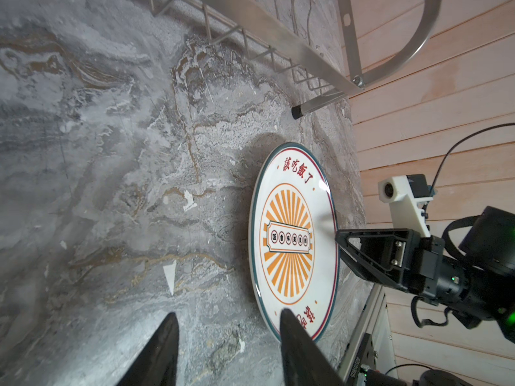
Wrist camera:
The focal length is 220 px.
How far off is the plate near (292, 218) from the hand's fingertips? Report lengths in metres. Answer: 0.176 metres away.
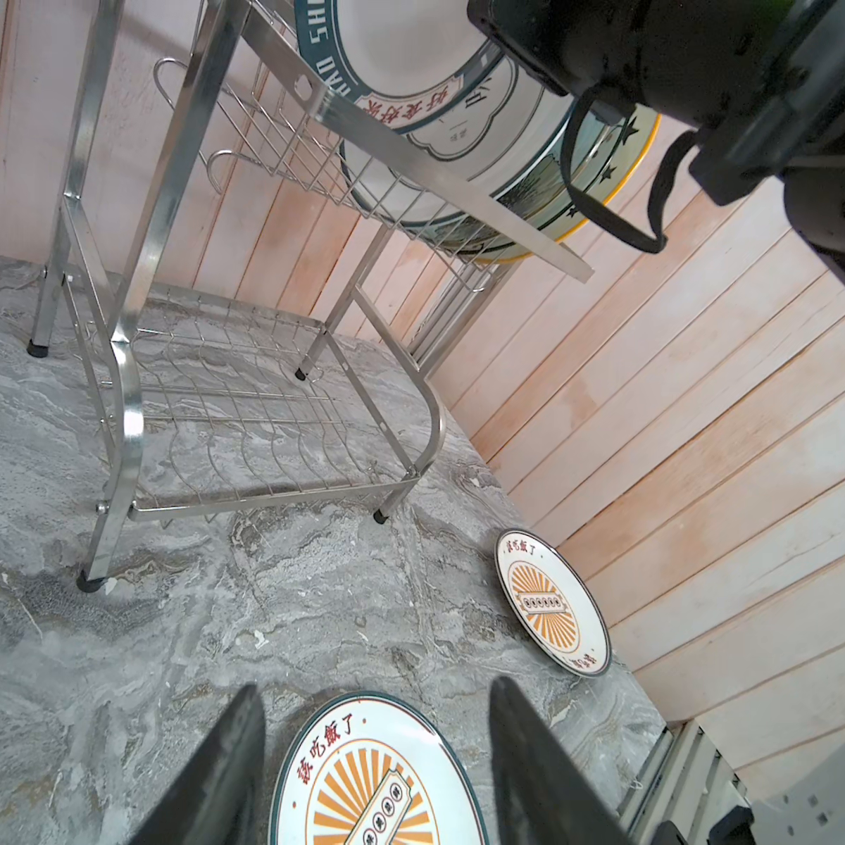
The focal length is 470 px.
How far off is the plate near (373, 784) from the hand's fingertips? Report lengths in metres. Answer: 0.322 metres away.
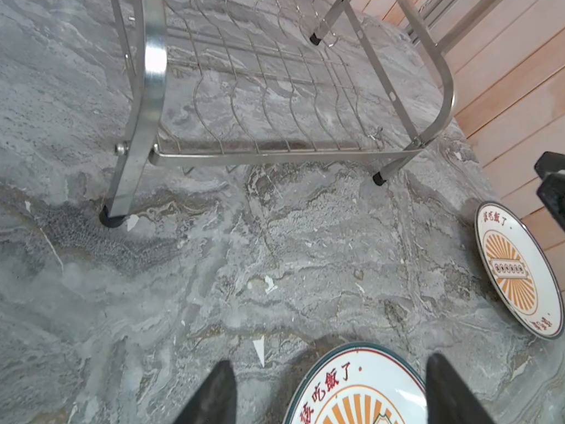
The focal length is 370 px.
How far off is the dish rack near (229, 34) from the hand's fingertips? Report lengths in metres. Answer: 0.415 metres away.
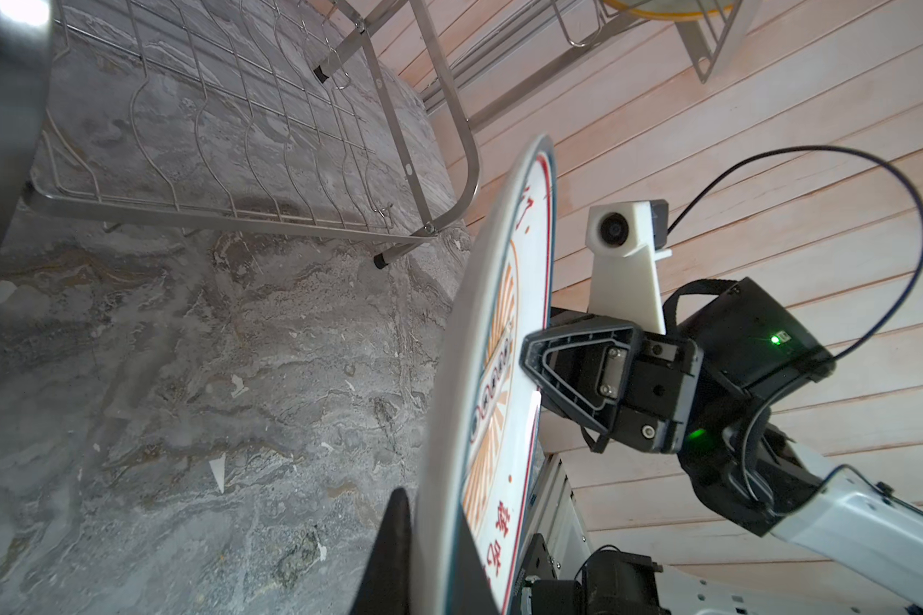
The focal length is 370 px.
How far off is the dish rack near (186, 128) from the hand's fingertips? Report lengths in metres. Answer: 0.298 metres away.
